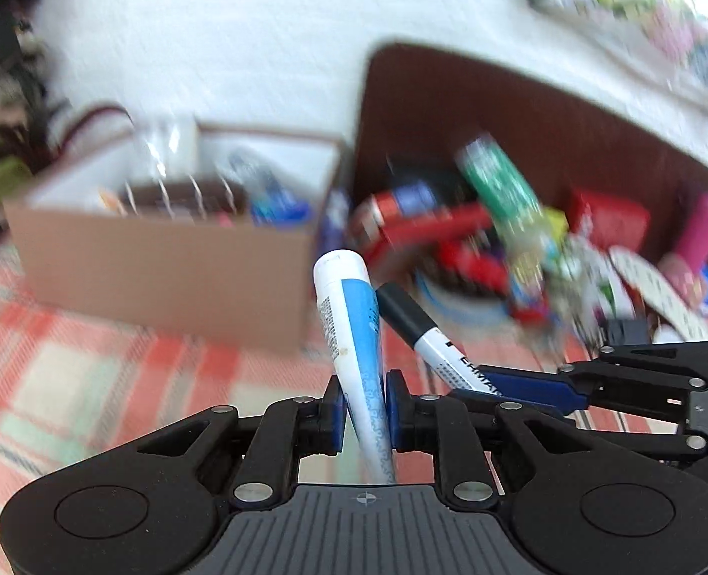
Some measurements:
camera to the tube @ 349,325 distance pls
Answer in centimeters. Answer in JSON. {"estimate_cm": 14.7}
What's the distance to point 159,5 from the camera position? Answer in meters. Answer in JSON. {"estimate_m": 0.331}
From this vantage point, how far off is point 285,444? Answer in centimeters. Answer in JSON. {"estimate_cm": 7.7}
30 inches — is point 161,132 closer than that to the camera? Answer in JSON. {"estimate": true}
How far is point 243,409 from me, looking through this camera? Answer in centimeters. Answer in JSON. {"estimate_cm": 26.4}
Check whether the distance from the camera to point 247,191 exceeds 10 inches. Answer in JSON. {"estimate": true}
